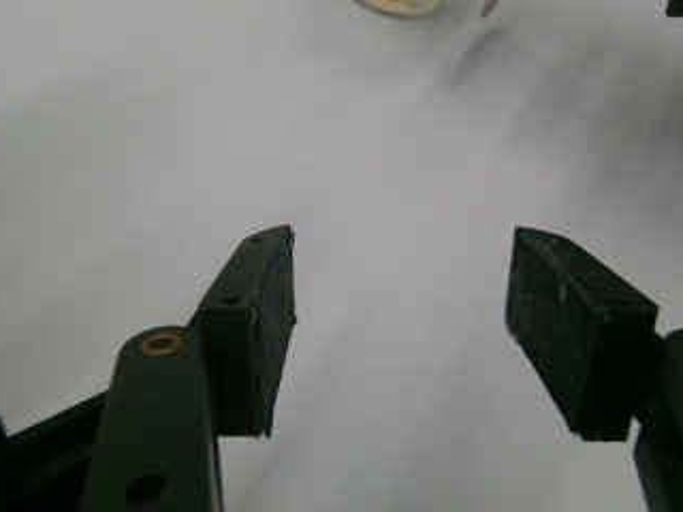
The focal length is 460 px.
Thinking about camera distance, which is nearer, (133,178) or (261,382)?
(261,382)

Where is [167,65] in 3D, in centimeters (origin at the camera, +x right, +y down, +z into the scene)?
(-8.4, -9.2, 22.6)

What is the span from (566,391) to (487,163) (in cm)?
19.1

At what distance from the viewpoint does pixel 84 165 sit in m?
0.193

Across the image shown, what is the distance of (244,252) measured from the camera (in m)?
0.094

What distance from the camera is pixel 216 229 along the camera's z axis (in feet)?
0.638

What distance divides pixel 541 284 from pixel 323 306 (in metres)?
0.113

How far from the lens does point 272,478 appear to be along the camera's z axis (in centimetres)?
15.9

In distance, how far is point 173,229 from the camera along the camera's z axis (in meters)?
0.190

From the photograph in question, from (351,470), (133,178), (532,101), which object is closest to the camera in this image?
(351,470)

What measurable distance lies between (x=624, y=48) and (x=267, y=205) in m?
0.307

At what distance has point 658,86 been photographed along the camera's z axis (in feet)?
1.069

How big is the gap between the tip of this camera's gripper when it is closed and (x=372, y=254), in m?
0.097

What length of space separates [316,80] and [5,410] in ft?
0.643

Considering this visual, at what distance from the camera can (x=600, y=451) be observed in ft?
0.637

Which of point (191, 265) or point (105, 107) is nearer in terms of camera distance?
point (191, 265)

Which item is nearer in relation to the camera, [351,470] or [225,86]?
[351,470]

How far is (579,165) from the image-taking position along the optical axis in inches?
10.60

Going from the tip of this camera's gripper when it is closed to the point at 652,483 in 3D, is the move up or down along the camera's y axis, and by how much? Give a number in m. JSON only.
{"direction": "down", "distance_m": 0.032}

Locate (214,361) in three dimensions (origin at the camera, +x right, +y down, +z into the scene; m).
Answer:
(-0.020, 0.017, 0.074)

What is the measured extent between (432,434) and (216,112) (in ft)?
0.565

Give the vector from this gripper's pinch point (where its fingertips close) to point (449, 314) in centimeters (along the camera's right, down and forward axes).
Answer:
(3.4, 2.4, 9.3)

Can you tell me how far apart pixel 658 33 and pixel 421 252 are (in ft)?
1.029

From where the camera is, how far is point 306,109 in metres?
0.235

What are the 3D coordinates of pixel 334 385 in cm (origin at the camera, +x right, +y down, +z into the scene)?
(-0.3, 5.0, 17.8)

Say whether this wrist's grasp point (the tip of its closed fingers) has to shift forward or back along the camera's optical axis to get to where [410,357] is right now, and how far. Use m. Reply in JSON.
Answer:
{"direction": "forward", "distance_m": 0.080}

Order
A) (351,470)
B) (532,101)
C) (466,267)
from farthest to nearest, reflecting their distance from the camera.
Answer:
1. (532,101)
2. (466,267)
3. (351,470)
